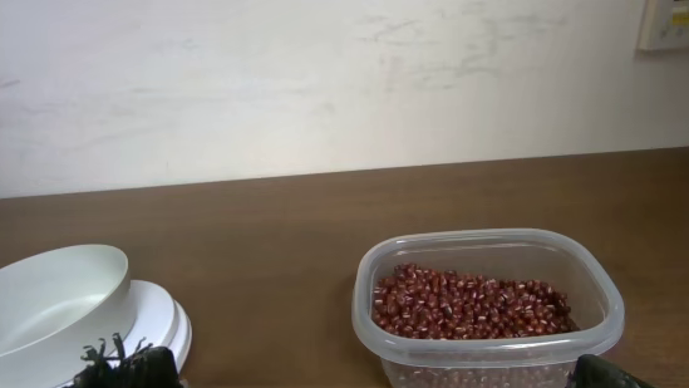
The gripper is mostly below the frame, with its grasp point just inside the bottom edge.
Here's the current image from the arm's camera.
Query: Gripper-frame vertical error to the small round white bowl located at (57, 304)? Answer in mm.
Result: Down by 125 mm
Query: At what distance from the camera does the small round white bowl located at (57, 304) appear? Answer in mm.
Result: 327 mm
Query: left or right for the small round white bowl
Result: Left
